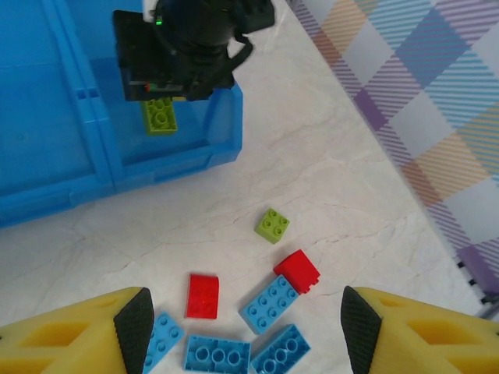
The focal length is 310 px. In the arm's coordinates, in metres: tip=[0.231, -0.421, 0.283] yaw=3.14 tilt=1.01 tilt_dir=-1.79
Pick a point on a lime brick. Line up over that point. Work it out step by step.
Lime brick: at (160, 117)
Spot straight below the gripper: (165, 342)
Offset right in the picture: about -0.038 m
Offset up in the picture: about 0.227 m
Picture right, in the arm's axes = (cos(yaw), sin(yaw)) = (cos(3.14), sin(3.14)) = (-1.000, 0.002)
Picture up, in the arm's axes = (-sin(yaw), cos(yaw)) = (-0.002, -1.000)
Move = offset right * picture right + offset up * picture up = -0.038 * (-1.000, 0.002) + 0.227 * (-0.002, -1.000) = (0.038, -0.227) m
Goal = tip + move = (0.231, -0.421) + (0.038, -0.227) = (0.269, -0.648) m
Distance to move = sqrt(0.038^2 + (-0.227)^2) = 0.230 m
Lined up to begin with (within 0.02 m)? 0.230 >= 0.02, so no
